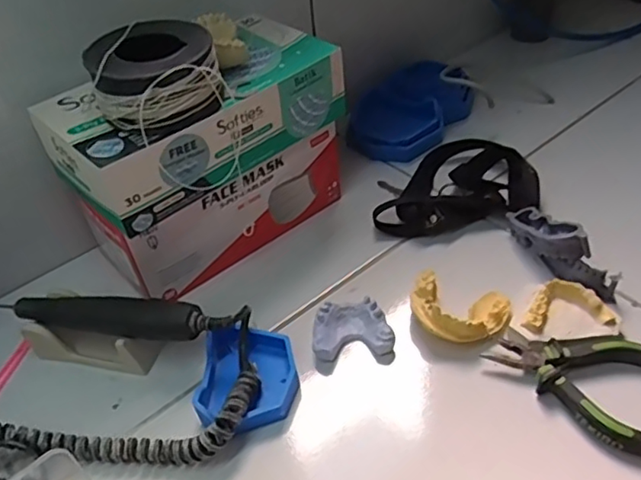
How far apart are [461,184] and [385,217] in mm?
77

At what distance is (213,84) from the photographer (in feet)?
1.31

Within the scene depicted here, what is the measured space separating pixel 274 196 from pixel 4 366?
0.25 metres

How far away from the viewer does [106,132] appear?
40.5 centimetres

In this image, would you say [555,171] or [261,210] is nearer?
[261,210]

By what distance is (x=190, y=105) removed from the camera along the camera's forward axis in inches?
15.58

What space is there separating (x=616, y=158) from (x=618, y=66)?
0.576ft

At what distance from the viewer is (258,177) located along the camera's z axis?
477 mm

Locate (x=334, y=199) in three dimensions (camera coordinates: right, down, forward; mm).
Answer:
(14, -38, 557)

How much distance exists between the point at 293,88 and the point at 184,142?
0.315 ft

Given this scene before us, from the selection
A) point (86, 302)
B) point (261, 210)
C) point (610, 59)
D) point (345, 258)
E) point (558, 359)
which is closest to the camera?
point (558, 359)

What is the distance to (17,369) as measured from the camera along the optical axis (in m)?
0.46

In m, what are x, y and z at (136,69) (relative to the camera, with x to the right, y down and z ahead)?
(-0.114, -0.106, 0.376)

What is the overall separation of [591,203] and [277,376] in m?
0.81

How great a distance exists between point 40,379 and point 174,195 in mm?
172

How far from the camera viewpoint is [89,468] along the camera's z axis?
38.6cm

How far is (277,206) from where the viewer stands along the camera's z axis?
1.660 ft

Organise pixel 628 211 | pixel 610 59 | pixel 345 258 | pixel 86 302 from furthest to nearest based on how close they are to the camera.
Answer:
1. pixel 628 211
2. pixel 610 59
3. pixel 345 258
4. pixel 86 302

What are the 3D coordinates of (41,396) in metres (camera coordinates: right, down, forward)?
(-0.202, 0.113, 0.435)

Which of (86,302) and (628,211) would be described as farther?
(628,211)

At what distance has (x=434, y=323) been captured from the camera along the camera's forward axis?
0.42 metres

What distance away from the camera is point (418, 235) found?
51.7 cm
